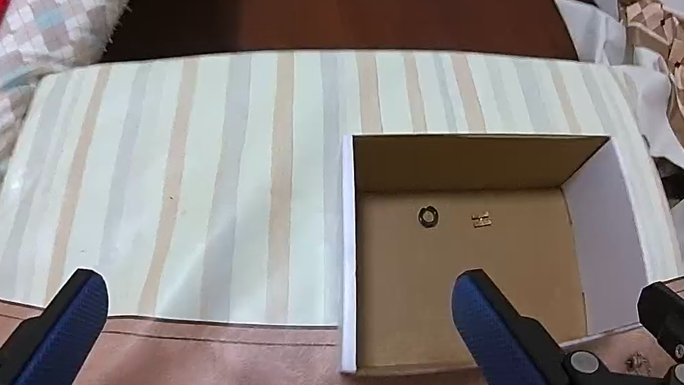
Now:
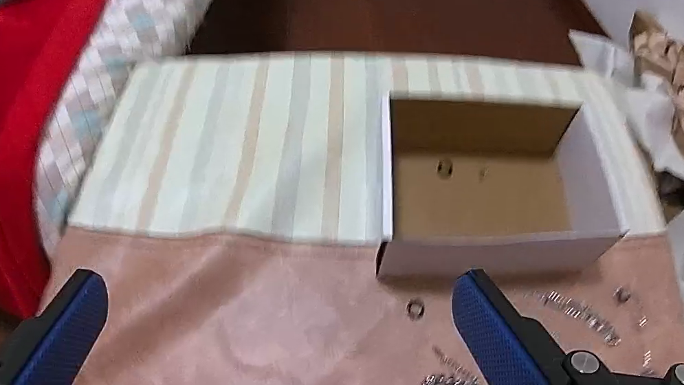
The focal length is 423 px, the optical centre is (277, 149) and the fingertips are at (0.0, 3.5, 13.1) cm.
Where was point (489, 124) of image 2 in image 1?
[487, 158]
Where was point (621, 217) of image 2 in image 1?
[647, 270]
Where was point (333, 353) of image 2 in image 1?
out of view
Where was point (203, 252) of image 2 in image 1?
[118, 344]
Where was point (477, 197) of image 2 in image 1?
[468, 251]
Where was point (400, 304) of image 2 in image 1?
out of view
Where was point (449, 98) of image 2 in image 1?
[437, 131]
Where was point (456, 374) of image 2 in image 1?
out of view
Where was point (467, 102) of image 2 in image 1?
[462, 136]
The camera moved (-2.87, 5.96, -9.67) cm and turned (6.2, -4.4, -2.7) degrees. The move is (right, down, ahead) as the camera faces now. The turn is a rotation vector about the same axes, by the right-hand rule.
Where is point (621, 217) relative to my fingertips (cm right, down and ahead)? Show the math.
Match in image 1: (647, 270)
Lens distortion: too large to triangulate
Depth: about 22.3 cm
Right of the camera: about 24.4 cm
Down from the camera: about 4.8 cm
Offset = (right, down, depth) - fingertips = (24.4, 4.8, 22.3) - (0.0, 3.5, 13.1) = (24.4, 1.3, 9.2) cm
Is that point where the fingertips would close? no
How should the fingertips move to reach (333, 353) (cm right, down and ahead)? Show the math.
Match in image 1: out of view, so can't triangulate
Depth: about 27.1 cm
Right of the camera: about 3.9 cm
Down from the camera: about 14.3 cm
Offset = (right, down, depth) - fingertips = (3.9, 14.3, 27.1) - (0.0, 3.5, 13.1) = (3.9, 10.8, 14.0) cm
Is that point where the fingertips would close? no
